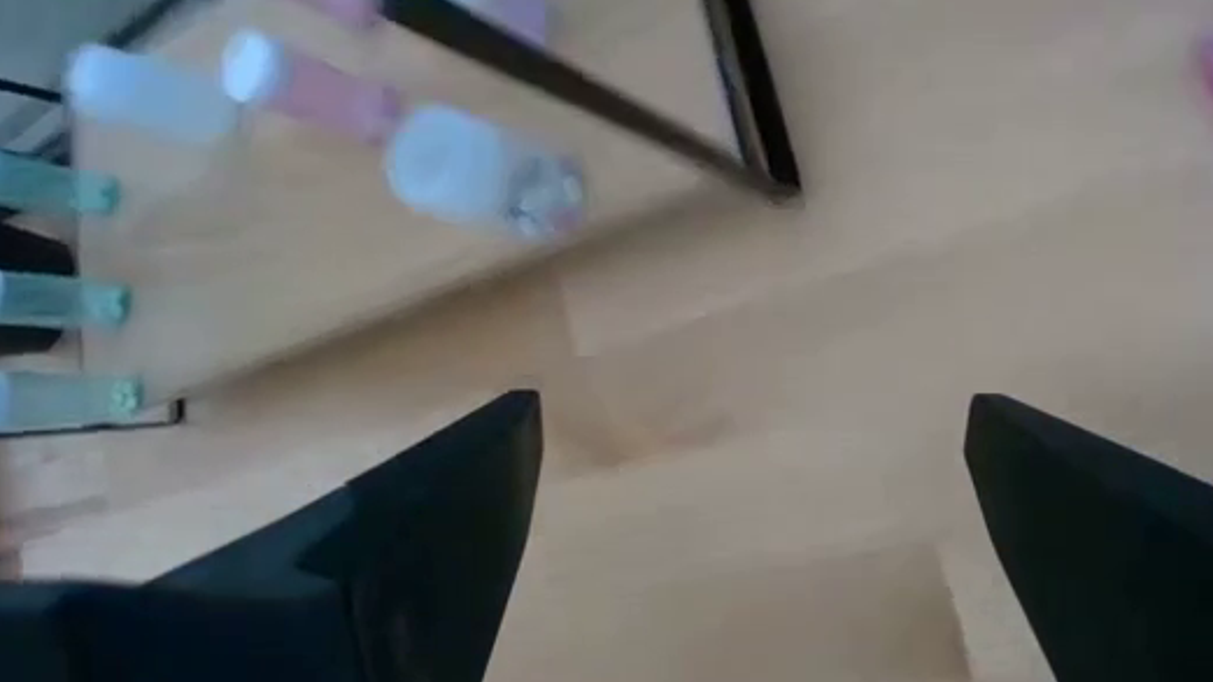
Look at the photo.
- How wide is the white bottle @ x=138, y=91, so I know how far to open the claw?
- I'd say 3.7 centimetres.
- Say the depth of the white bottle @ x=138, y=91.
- Depth: 38.5 centimetres.
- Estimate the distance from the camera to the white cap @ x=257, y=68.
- Maybe 27.3 centimetres.
